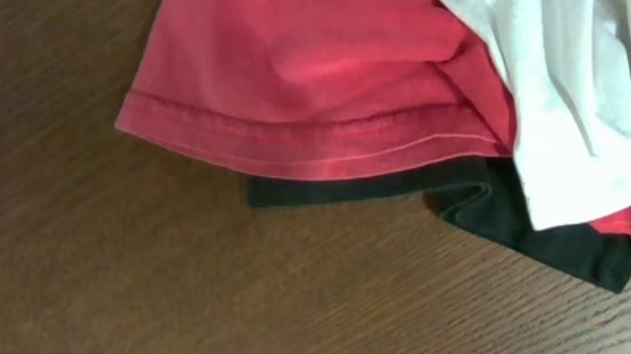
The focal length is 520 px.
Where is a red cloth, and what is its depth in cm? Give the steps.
Location: (318, 78)
Opposite edges: (147, 50), (485, 50)
Span in pixels = 485 - 147 = 338 px
Physical span ≈ 13.0 cm
Depth = focal length × physical span / span in pixels = 520 × 13.0 / 338 = 20.0 cm
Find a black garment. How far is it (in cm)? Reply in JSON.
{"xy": [469, 184], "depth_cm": 18.8}
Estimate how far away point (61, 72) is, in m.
0.203
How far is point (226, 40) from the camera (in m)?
0.196
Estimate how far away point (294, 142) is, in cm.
19.9
